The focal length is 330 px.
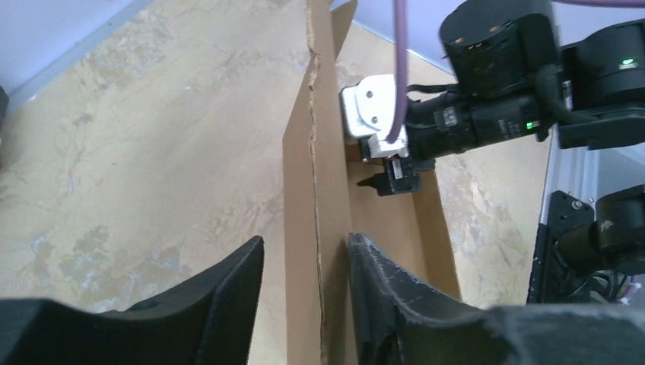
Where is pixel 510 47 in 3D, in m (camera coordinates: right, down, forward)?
(0.123, -0.093, 0.218)

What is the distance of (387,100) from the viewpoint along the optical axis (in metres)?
0.248

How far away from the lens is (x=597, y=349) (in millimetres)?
30

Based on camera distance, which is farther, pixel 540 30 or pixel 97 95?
pixel 97 95

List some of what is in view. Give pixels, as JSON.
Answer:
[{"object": "upright wall", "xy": [304, 152]}]

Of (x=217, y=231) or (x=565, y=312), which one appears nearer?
(x=565, y=312)

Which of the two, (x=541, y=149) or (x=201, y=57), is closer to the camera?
(x=201, y=57)

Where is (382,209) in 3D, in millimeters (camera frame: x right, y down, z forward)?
(75, 33, 443)

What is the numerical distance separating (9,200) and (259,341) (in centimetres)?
31.9

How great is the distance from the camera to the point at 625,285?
472mm

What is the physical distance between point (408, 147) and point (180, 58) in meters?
0.380

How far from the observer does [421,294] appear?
3.17 inches

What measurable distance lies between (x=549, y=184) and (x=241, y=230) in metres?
0.495

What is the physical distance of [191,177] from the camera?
414 millimetres

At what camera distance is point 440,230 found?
0.421 m

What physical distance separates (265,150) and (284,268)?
162 millimetres

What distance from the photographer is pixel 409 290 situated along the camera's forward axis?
8.4 centimetres

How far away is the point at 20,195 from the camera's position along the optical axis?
363 mm
